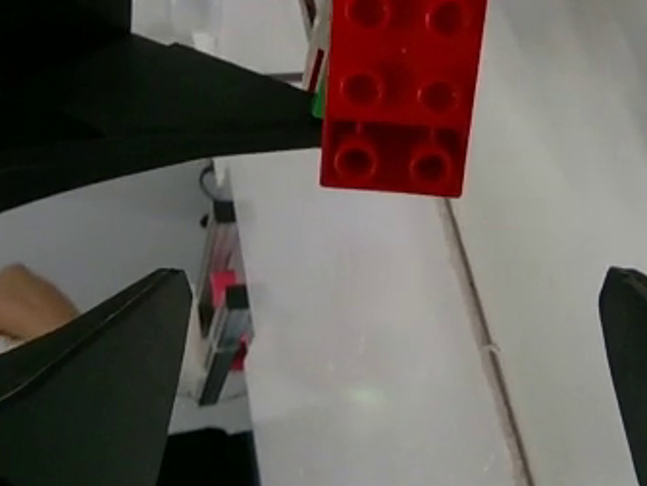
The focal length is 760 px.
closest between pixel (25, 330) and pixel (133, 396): Pixel (133, 396)
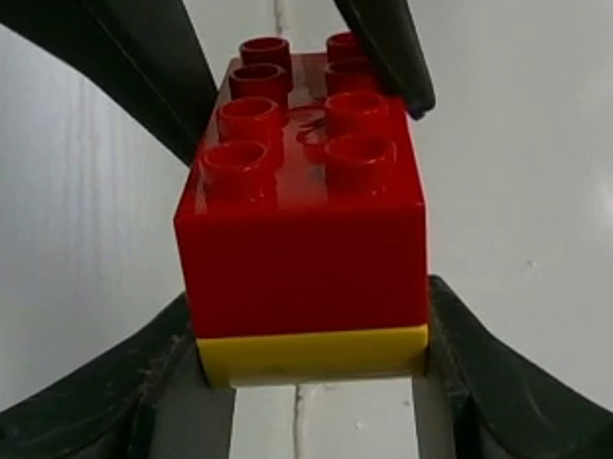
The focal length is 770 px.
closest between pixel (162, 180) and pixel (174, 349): Pixel (174, 349)
